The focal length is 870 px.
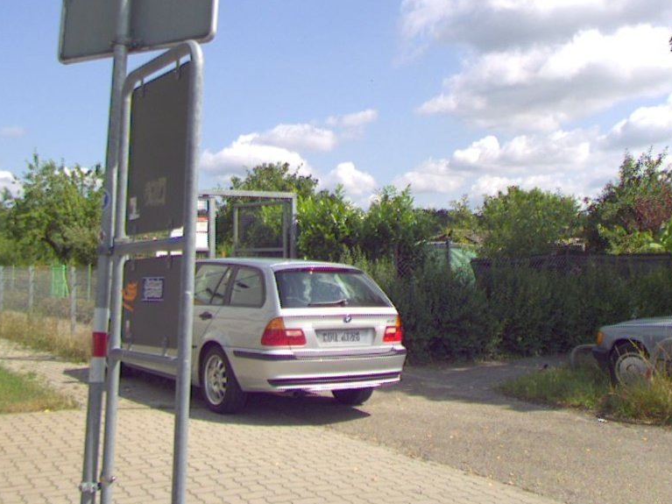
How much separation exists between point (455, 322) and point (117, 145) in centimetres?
900

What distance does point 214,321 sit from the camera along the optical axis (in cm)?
816

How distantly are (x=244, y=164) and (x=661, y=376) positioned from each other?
2246 centimetres

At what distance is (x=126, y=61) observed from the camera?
3692 millimetres

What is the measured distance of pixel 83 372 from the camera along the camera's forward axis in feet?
33.8

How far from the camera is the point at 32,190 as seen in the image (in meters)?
33.7

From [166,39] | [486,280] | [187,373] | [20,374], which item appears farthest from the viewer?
[486,280]

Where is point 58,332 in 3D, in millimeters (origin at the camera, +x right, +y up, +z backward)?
(-4386, -1219, -13489)

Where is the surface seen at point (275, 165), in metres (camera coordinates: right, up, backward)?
(-2.14, 2.92, -30.16)

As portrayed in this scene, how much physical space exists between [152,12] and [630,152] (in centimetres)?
3051

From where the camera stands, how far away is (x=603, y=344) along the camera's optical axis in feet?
33.7

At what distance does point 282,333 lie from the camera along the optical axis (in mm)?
7568

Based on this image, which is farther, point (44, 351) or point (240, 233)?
point (240, 233)

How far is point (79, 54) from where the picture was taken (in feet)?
12.9

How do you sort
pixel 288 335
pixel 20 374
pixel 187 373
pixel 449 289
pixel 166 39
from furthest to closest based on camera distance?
pixel 449 289 > pixel 20 374 > pixel 187 373 > pixel 288 335 > pixel 166 39

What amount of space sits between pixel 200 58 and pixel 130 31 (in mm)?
821

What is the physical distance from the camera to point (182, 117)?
10.5ft

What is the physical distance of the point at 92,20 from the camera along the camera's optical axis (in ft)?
13.0

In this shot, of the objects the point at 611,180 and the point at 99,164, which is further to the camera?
the point at 99,164

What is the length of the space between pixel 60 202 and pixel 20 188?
1.75 meters

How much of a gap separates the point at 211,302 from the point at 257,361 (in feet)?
3.42

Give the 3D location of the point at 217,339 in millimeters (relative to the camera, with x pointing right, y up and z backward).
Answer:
(-1140, -805, -8259)

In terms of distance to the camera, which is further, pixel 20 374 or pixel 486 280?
pixel 486 280
